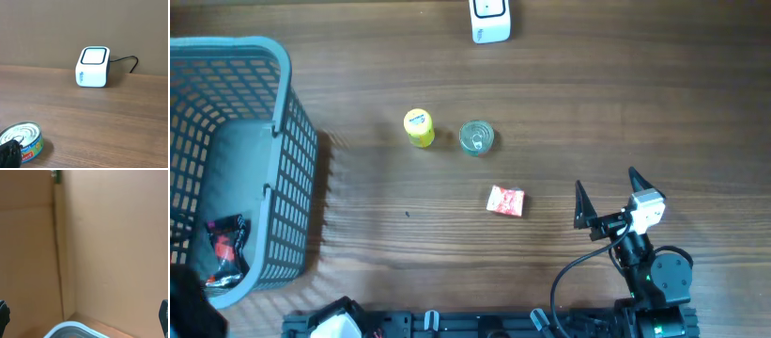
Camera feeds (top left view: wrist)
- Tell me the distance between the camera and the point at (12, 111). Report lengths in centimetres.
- 50.0 centimeters
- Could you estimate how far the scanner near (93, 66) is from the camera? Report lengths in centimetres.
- 54.9 centimeters
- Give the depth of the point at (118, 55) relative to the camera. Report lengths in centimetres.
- 63.7 centimeters
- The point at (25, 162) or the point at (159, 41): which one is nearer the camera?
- The point at (25, 162)
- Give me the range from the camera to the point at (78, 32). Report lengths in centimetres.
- 65.6 centimeters
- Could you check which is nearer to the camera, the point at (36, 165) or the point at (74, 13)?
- The point at (36, 165)
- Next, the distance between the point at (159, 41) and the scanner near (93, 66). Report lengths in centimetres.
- 22.1 centimeters
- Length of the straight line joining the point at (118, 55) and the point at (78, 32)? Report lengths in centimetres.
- 15.5 centimeters
